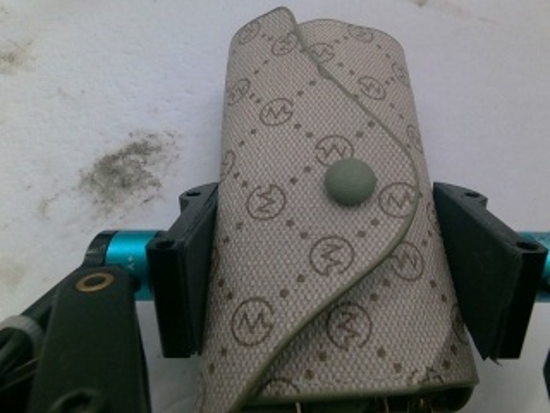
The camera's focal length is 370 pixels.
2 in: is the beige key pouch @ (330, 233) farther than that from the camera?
Yep
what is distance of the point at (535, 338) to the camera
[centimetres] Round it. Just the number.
10
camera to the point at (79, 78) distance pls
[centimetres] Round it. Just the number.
15
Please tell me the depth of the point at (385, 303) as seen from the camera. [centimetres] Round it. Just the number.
7
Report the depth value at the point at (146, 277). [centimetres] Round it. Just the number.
8
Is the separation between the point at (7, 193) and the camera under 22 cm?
Yep
